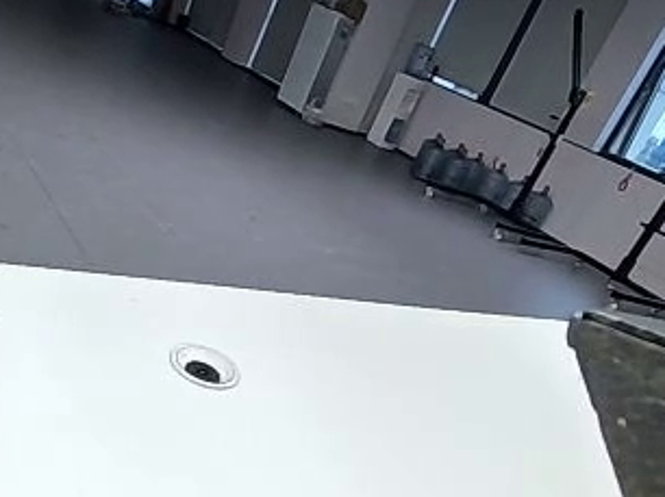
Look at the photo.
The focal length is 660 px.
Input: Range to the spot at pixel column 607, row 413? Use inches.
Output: 3.9
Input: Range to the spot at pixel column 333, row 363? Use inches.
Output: 23.3
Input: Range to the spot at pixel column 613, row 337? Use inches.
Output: 3.9
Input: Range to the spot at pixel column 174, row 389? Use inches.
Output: 18.1
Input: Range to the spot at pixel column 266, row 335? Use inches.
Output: 23.2
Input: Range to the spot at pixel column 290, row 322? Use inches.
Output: 24.9
